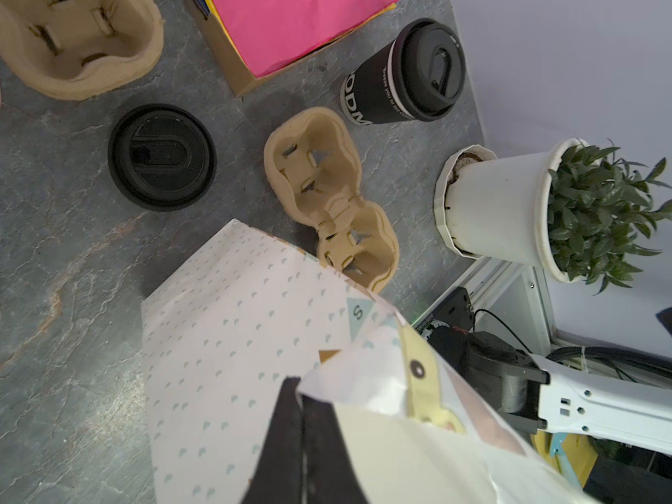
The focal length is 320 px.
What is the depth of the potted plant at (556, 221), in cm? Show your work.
Actual span ~ 14.7 cm
Edge pixels: (544, 268), (579, 139)
Span in the image = sqrt((579 - 544)**2 + (268 - 139)**2) = 134 px
Depth = focal length * actual span / span in the image = 320 * 14.7 / 134 = 35.1 cm
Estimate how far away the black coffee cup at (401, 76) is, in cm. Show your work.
Actual span ~ 8.6 cm
Edge pixels: (379, 50), (437, 119)
Span in the image = sqrt((437 - 379)**2 + (119 - 50)**2) = 90 px
Depth = focal length * actual span / span in the image = 320 * 8.6 / 90 = 30.6 cm
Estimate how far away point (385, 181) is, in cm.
43.3
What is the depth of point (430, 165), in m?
0.470
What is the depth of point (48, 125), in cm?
26.3
